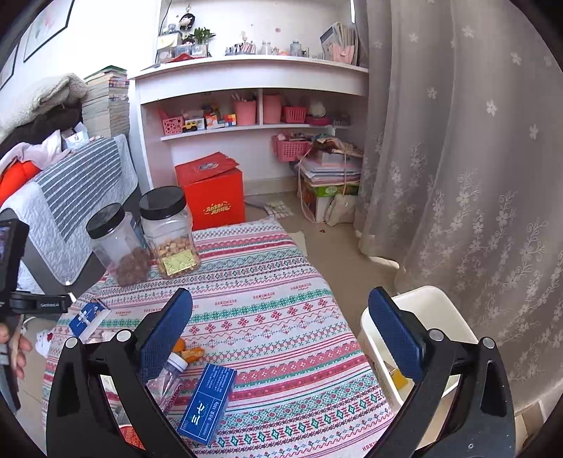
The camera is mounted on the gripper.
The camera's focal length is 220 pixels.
Out of the point at (326,56) and the point at (292,308), which one is the farther away?
the point at (326,56)
So how far away from us is the point at (345,234) in this picture? Write numbers in words.
thirty-nine inches
Nearer to camera: the point at (223,410), or the point at (184,86)?
the point at (223,410)
Which sits in front relative to the camera, the point at (383,307) or the point at (408,221)?
the point at (383,307)
If you measured straight from the point at (383,307) to the point at (345,234) with a ruler, what would you get? Write numbers in words.
thirty-seven inches
